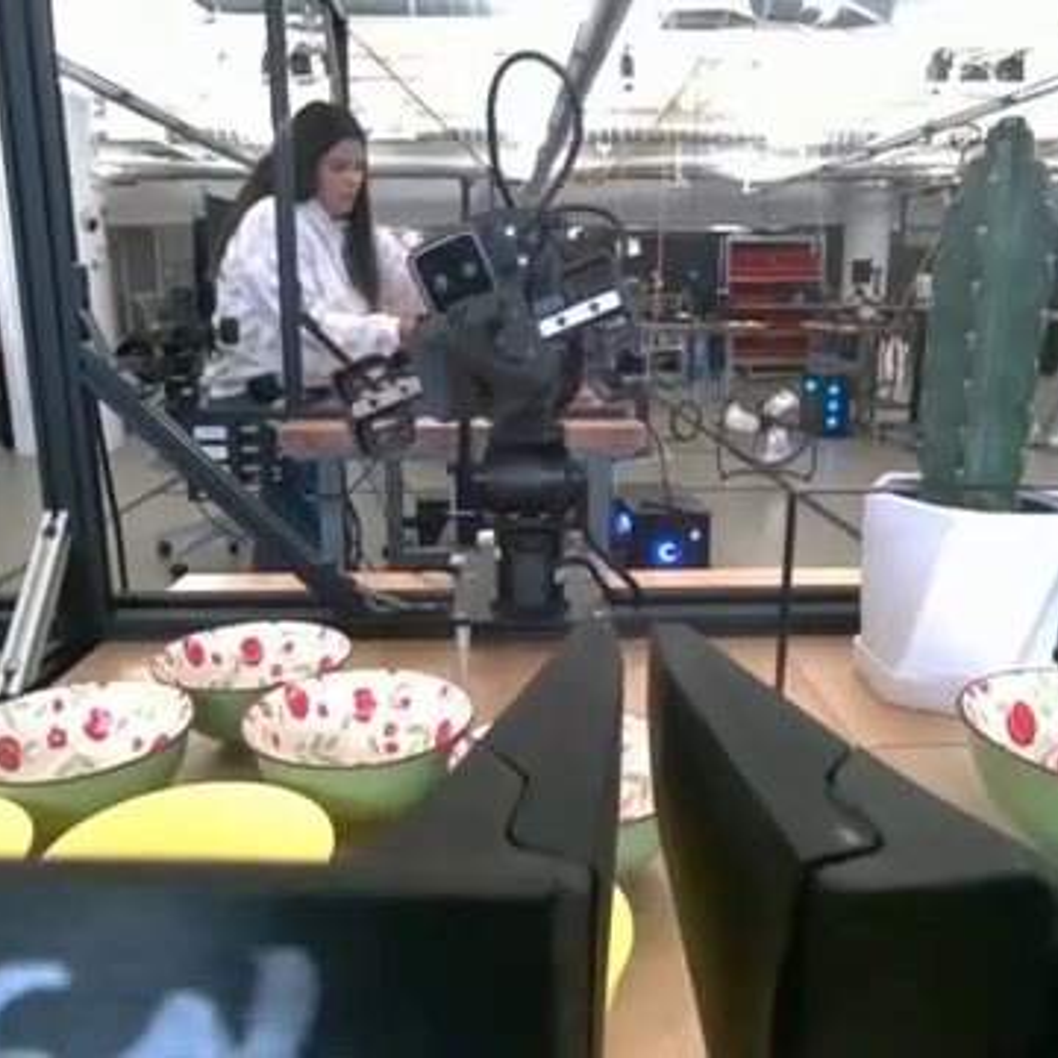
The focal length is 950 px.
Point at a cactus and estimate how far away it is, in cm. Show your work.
Pixel: (994, 274)
Opposite edges: (956, 507), (1017, 121)
Size in the image = sqrt((1017 - 956)^2 + (507 - 121)^2) = 391 px
Physical size ≈ 22.4 cm
Depth = focal length * physical size / size in the image = 950 * 22.4 / 391 = 54.4 cm
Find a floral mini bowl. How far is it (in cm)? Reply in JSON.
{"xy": [230, 662], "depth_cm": 60.1}
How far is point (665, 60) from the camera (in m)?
3.98
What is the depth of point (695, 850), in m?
0.08
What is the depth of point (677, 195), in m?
4.14
